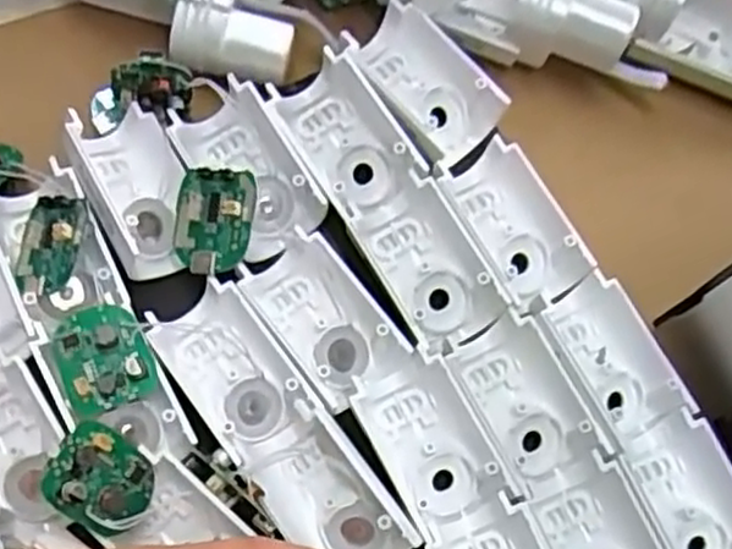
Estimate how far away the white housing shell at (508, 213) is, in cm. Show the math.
Edges: (475, 161), (564, 294)
Physical span ≈ 5.6 cm
Apparent span = sqrt((564 - 475)^2 + (294 - 161)^2) = 160 px
Focal length ≈ 870 px
Distance from the camera = focal length * physical span / apparent span = 870 * 5.6 / 160 = 30.4 cm
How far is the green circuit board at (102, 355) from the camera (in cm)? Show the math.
Edges: (78, 308), (119, 407)
Physical span ≈ 3.4 cm
Apparent span = sqrt((119 - 78)^2 + (407 - 308)^2) = 107 px
Distance from the camera = focal length * physical span / apparent span = 870 * 3.4 / 107 = 27.6 cm
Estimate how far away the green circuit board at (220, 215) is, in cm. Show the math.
Edges: (209, 167), (209, 275)
Physical span ≈ 3.6 cm
Apparent span = 275 - 167 = 108 px
Distance from the camera = focal length * physical span / apparent span = 870 * 3.6 / 108 = 29.0 cm
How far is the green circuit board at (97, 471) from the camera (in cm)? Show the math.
Edges: (59, 446), (147, 511)
Physical span ≈ 3.3 cm
Apparent span = sqrt((147 - 59)^2 + (511 - 446)^2) = 109 px
Distance from the camera = focal length * physical span / apparent span = 870 * 3.3 / 109 = 26.3 cm
